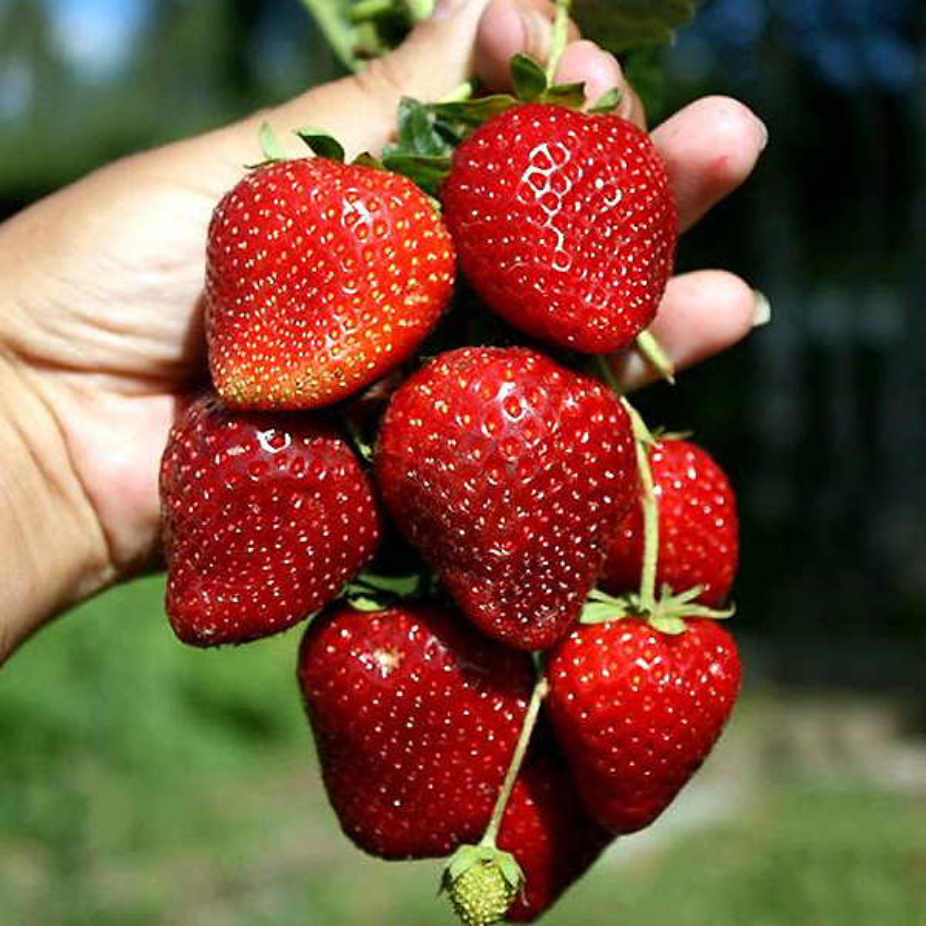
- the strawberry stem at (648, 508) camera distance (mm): 497
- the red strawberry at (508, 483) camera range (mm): 463
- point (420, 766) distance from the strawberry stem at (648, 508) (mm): 63
